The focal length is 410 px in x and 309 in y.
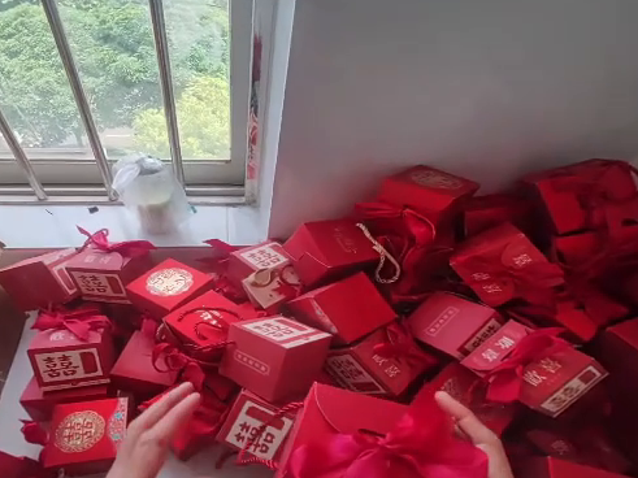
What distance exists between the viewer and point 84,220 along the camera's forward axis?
0.848 meters

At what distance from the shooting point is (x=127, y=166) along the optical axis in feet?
1.832

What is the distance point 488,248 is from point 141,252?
0.475m

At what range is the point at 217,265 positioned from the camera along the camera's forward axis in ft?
2.280

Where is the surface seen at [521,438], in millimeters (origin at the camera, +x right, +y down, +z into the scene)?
(262, 349, 558)

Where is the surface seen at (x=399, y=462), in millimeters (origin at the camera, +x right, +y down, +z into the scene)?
(43, 163, 222)

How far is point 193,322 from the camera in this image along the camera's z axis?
511 mm

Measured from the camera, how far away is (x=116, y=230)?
2.813ft

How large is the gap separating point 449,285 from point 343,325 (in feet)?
0.599

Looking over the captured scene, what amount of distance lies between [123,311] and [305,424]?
1.655ft

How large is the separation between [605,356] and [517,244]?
0.205m

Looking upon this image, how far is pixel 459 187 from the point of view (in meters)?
0.556

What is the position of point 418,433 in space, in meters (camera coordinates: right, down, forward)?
(0.058, 0.152, 0.242)

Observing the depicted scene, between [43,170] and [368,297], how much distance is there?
657 mm

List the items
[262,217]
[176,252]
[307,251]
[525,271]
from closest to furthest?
[525,271]
[307,251]
[176,252]
[262,217]

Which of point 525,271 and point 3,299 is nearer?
point 525,271

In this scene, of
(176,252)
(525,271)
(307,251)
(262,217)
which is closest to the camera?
(525,271)

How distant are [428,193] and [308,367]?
1.062 ft

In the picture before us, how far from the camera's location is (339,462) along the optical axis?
214mm

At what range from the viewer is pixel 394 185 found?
1.847ft

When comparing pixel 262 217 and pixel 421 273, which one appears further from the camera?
pixel 262 217

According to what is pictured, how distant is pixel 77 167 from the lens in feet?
2.355
